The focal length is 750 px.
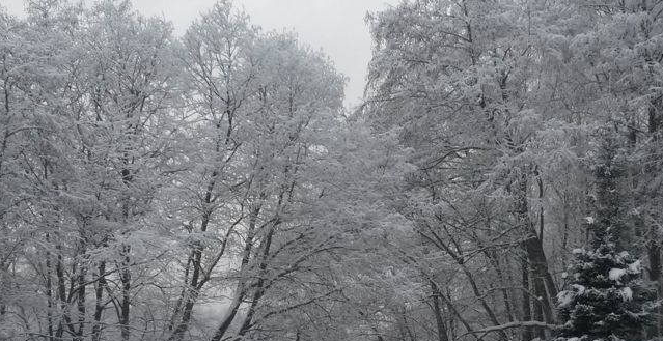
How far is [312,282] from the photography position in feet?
40.5

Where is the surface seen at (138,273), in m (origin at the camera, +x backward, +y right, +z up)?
(-10.95, -2.75, -1.49)

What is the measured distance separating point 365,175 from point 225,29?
137 inches

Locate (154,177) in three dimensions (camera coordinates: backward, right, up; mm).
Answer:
(-12125, -2772, -132)

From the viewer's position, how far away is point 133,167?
12.0 meters

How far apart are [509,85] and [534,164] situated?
7.89 ft

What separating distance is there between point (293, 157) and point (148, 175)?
232 cm

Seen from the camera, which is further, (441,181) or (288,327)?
(441,181)

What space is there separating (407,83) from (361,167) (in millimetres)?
4199

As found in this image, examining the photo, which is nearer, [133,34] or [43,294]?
[43,294]

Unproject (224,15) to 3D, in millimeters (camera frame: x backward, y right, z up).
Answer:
(-13380, -1814, 2663)

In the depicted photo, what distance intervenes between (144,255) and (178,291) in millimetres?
1017

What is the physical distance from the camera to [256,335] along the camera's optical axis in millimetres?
12297

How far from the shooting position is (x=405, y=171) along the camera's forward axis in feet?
43.8

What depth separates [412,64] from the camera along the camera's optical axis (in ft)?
53.5

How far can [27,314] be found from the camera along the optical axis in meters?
12.6

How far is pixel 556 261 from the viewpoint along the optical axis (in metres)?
19.8

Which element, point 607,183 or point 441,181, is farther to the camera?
point 441,181

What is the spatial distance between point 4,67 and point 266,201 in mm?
4730

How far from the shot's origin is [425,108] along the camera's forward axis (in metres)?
15.9

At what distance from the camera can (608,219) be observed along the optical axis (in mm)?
12684
